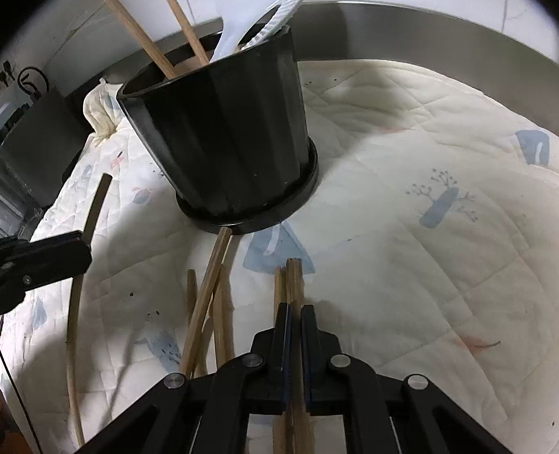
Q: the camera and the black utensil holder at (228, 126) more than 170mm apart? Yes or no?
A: no
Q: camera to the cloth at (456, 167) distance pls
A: Close to 15.9cm.
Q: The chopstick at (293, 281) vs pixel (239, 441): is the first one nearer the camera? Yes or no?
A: no
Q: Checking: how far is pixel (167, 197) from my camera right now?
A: Somewhere near 20.4cm.
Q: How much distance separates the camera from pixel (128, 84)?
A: Maybe 11.5cm.
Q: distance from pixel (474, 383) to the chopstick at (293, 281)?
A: Around 12.3cm.
